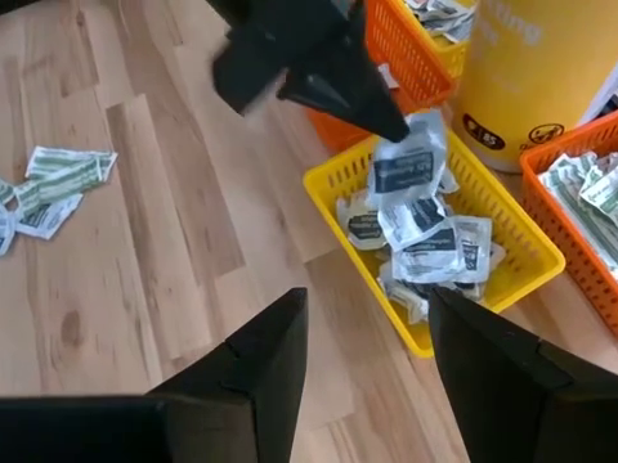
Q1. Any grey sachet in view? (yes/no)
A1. Yes.

